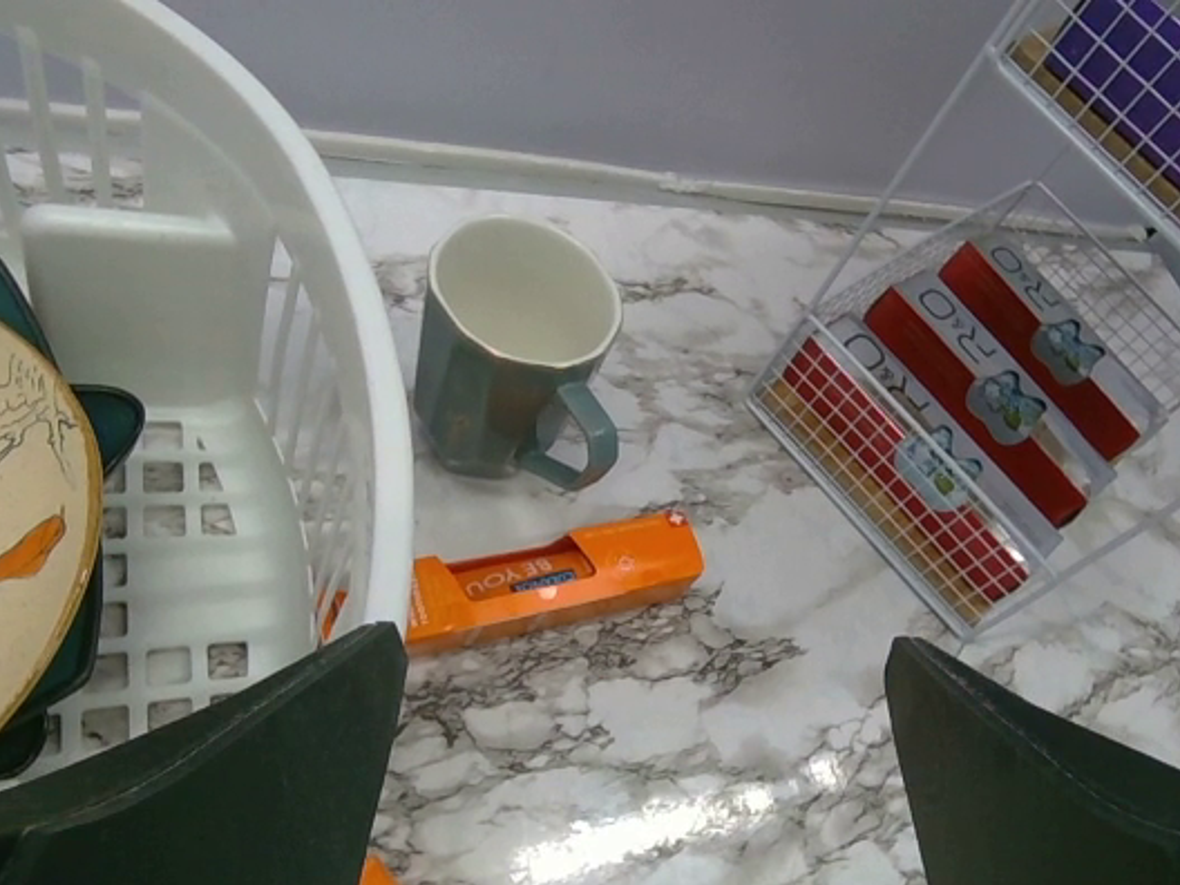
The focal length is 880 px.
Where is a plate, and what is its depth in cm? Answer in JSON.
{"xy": [27, 457], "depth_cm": 29.4}
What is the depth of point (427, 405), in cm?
40.0
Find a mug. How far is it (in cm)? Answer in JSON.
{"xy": [524, 307], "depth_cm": 38.8}
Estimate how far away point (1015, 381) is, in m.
0.566
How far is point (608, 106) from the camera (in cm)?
56.8
